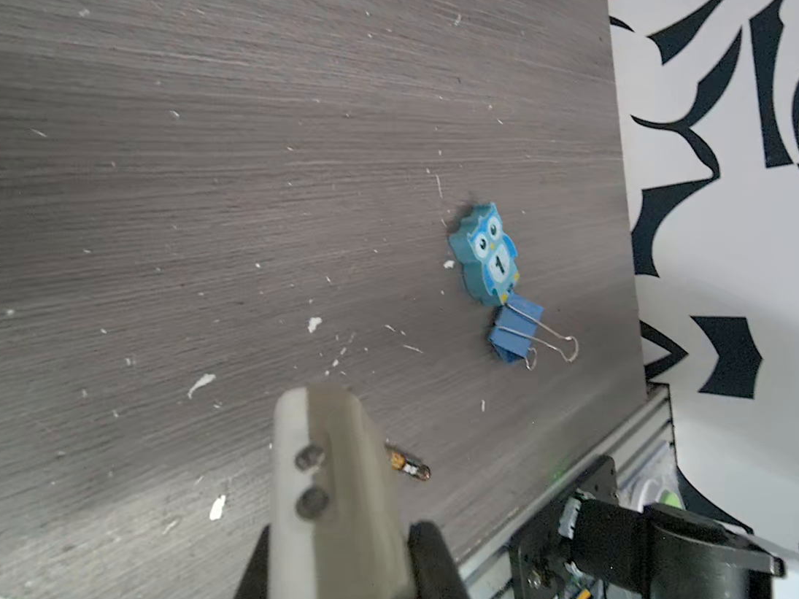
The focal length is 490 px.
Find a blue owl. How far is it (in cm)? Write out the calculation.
Pixel: (485, 250)
Endpoints: (470, 213), (504, 302)
Size in the image = √((504 - 470)² + (302 - 213)²) = 95 px
True size ≈ 7.4 cm
Distance = focal length × true size / size in the image = 490 × 7.4 / 95 = 38.2 cm
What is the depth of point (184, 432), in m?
0.24
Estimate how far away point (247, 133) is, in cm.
27.2
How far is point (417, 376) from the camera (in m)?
0.35
